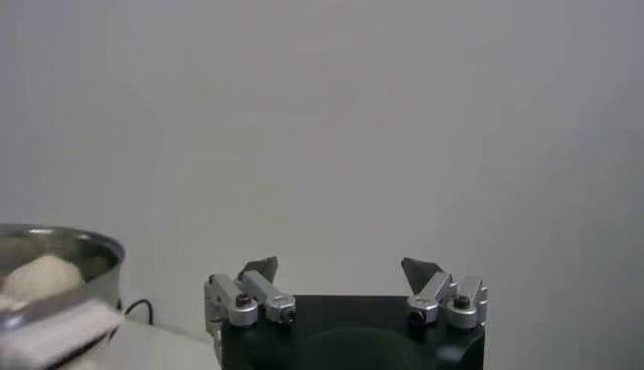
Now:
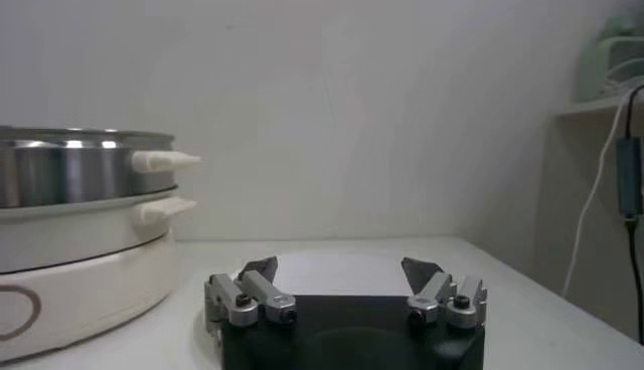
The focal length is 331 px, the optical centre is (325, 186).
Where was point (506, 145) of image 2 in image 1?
[623, 318]
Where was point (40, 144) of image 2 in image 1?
out of view
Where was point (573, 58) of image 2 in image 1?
out of view
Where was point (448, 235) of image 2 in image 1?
out of view
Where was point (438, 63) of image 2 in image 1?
[525, 182]
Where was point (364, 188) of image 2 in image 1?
hidden
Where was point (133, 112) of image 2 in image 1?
[143, 179]
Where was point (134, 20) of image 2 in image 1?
[159, 81]
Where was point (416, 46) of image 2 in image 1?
[495, 154]
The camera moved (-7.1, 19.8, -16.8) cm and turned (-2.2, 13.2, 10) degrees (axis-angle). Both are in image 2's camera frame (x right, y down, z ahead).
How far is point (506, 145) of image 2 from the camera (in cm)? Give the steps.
Match in image 1: (623, 318)
Lens distortion: small
Without the rotation = (623, 318) rotated by (2.2, -13.2, -10) degrees = (518, 246)
Parallax in y = 246 − 145 = 101 px
Pixels from centre = 246 − 186 = 60 px
Depth = (focal length × move down − pixels from centre × move ahead) / parallax = (331 × 19.8 − 60 × (-16.8)) / 101 = (6553.8 − (-1008)) / 101 = 7561.8 / 101 = 74.9 cm
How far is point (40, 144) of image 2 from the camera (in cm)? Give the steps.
Match in image 1: out of view, so can't triangulate
Depth by eye ≈ 29.9 cm
